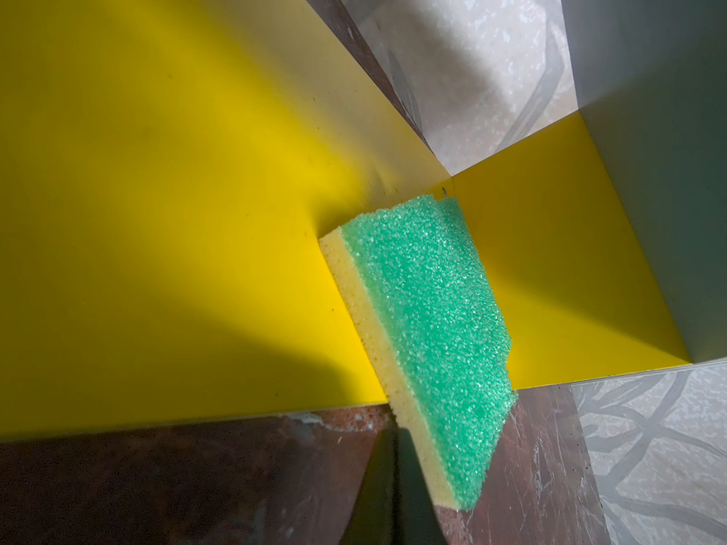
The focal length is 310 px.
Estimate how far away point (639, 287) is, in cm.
20.6
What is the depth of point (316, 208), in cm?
12.6
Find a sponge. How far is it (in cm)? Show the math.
Pixel: (403, 262)
Edge pixels: (382, 210), (491, 457)
Span in the image = sqrt((491 - 382)^2 + (457 - 210)^2) = 270 px
Physical span ≈ 11.6 cm
Distance from the camera = focal length * physical span / span in the image = 310 * 11.6 / 270 = 13.3 cm
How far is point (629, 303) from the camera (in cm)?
20.8
